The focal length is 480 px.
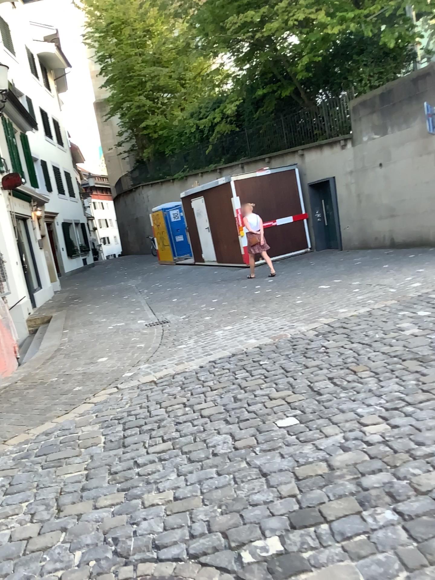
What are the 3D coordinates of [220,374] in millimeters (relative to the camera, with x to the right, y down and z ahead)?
(31, 828, 4414)

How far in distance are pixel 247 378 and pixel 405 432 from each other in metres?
1.72

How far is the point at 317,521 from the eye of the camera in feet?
6.57

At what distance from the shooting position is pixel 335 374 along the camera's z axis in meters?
3.82

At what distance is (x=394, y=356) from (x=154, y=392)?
81.7 inches

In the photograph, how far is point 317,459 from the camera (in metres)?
2.51

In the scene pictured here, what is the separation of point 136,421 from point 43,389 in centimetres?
163

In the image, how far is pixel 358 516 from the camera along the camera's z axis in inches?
78.0

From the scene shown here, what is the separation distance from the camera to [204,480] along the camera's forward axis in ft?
8.39

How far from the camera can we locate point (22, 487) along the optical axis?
2.85 meters

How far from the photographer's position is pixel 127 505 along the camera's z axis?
96.0 inches

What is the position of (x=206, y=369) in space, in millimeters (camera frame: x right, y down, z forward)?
(-99, 824, 4621)

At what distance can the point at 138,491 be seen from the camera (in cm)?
256

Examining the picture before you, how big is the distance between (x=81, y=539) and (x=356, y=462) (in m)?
1.36

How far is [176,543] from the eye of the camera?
6.60 feet

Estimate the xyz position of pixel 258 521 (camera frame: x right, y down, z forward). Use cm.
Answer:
(18, 103, 208)

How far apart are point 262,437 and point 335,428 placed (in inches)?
17.3
